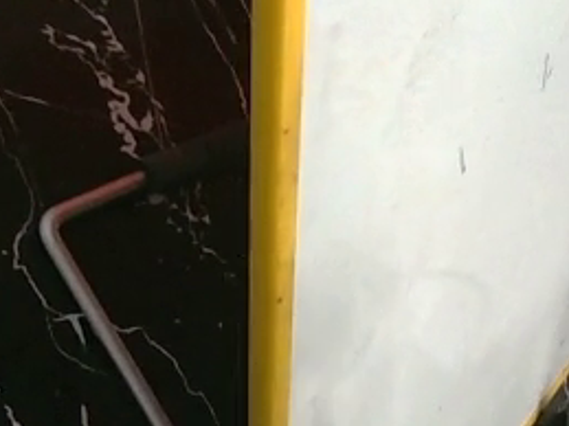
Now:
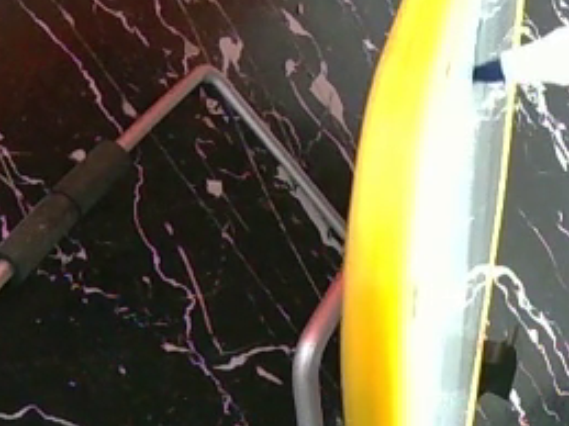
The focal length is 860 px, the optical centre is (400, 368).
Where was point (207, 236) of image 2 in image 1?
hidden
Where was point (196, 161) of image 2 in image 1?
hidden
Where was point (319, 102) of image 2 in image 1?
hidden
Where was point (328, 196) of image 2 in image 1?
hidden
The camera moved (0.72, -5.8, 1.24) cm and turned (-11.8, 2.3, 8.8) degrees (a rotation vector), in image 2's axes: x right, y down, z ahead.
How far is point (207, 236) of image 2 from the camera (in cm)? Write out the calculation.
Match in image 1: hidden, so can't triangulate
Depth by eye ≈ 27.8 cm
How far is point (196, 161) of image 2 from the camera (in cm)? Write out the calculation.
Match in image 1: hidden, so can't triangulate
Depth by eye ≈ 28.0 cm
